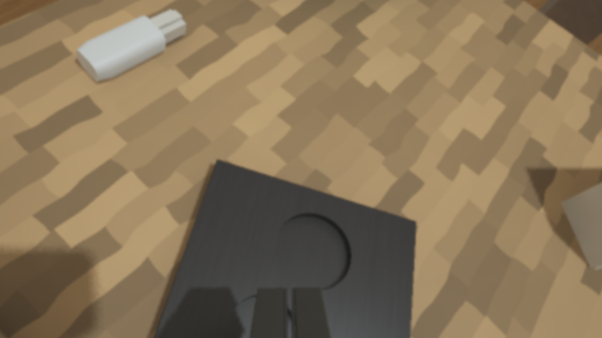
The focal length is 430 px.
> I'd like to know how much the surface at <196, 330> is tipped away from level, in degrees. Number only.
0
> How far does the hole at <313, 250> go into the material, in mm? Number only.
4
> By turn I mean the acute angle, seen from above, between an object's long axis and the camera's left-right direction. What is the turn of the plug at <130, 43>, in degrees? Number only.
47
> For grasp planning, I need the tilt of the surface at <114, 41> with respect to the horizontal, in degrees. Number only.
0
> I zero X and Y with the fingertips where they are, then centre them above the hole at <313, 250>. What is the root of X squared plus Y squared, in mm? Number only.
42
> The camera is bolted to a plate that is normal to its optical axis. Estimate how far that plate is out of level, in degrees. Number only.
33
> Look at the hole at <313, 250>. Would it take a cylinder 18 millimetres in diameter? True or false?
true
